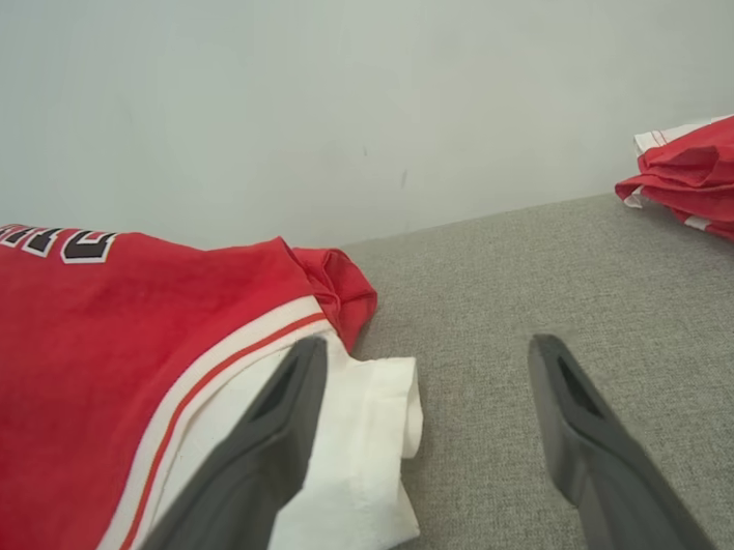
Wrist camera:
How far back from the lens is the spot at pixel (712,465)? approx. 0.144 m
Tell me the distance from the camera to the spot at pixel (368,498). approx. 0.154 m
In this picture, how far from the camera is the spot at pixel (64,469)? approx. 0.198 m
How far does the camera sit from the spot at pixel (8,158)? approx. 0.594 m
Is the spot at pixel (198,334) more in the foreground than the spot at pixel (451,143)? yep
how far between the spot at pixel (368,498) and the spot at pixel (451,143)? approx. 0.400 m
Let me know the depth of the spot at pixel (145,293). approx. 0.217 m
